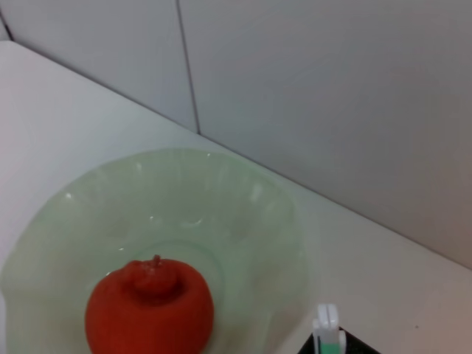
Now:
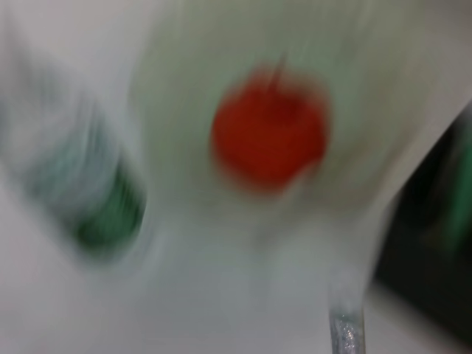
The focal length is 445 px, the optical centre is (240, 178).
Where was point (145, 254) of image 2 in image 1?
out of view
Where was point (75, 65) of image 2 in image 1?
out of view
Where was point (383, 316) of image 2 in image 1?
out of view
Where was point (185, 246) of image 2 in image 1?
out of view
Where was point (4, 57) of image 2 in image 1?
out of view
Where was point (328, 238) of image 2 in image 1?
out of view
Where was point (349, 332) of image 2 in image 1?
out of view
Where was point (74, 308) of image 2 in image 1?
out of view
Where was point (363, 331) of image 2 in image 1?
out of view
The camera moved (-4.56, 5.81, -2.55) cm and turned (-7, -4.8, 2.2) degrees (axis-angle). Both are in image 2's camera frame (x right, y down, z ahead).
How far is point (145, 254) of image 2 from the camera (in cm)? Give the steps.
Match in image 1: out of view, so can't triangulate
Estimated depth ≈ 37.1 cm
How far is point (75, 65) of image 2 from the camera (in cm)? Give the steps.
Match in image 1: out of view, so can't triangulate
Estimated depth ≈ 50.9 cm
